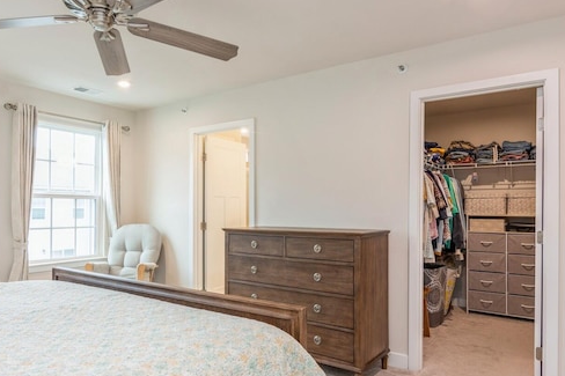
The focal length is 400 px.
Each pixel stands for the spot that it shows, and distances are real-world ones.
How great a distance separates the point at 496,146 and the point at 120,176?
438 cm

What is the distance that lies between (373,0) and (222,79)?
69.6 inches

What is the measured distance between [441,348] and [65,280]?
122 inches

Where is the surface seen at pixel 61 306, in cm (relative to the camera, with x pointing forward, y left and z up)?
(181, 104, -56)

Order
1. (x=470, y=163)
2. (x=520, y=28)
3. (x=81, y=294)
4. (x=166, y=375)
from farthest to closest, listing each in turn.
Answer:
(x=470, y=163) → (x=520, y=28) → (x=81, y=294) → (x=166, y=375)

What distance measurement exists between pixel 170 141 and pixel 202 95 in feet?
2.30

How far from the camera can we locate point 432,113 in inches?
208

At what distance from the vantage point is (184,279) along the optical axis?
4.43 m

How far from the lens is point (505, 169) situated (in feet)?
16.1

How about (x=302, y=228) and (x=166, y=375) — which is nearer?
(x=166, y=375)

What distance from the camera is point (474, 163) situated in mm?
4830

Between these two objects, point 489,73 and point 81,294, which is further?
point 489,73

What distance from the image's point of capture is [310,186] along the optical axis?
141 inches

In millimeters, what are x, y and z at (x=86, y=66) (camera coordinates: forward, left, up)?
(3320, 1658, 1023)

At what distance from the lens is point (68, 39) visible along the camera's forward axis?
2.79 m

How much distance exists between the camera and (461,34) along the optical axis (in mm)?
2888

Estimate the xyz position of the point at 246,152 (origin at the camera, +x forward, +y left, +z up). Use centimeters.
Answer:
(531, 49, 47)

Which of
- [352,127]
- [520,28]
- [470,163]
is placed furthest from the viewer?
[470,163]

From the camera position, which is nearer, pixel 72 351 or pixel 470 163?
pixel 72 351

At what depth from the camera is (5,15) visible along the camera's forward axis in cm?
243

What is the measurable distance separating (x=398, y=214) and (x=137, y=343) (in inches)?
91.1

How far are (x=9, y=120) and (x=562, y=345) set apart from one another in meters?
4.80

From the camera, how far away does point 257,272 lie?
3161 mm
